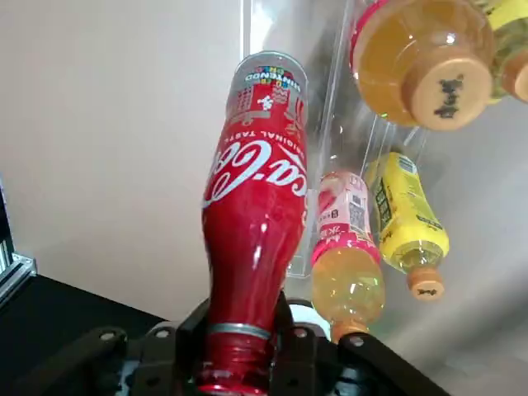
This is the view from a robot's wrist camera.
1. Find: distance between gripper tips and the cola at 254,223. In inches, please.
1.9 in.
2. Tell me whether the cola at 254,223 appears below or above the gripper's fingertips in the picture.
Above.
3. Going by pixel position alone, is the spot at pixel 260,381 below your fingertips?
Yes.
